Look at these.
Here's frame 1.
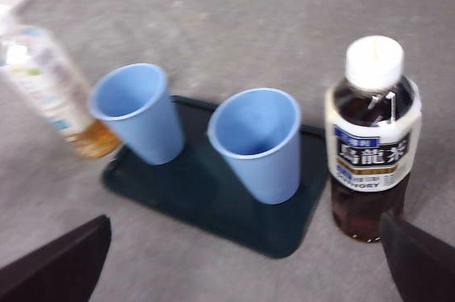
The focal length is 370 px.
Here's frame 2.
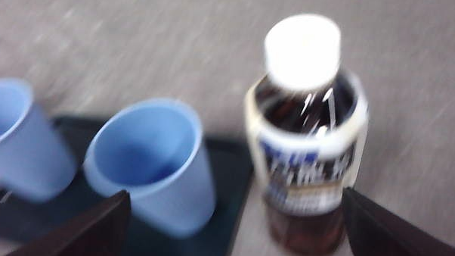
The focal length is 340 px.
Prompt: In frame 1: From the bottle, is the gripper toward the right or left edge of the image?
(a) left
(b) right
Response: a

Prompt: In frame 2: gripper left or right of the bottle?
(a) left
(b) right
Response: a

